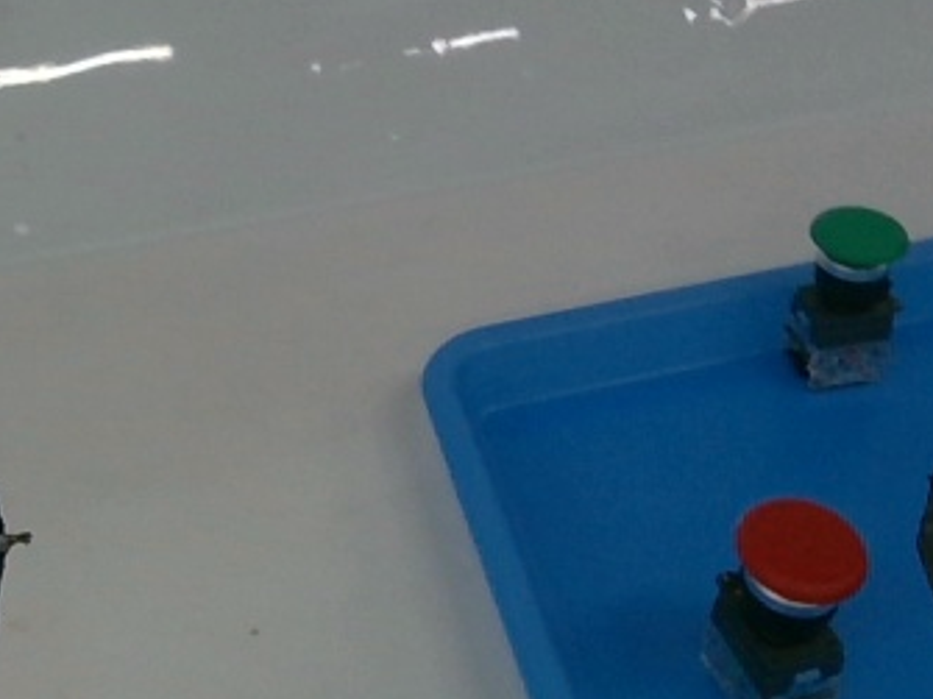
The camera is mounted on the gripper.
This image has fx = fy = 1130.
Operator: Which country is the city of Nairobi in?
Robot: Nairobi is in Kenya.
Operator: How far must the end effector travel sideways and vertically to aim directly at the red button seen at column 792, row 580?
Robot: 11.3 centimeters right, 17.6 centimeters down
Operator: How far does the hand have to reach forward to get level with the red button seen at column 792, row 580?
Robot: approx. 15.9 centimeters
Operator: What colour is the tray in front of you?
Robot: The tray is blue.
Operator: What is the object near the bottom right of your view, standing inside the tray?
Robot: A red push button
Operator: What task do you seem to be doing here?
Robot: Handling push buttons in a tray
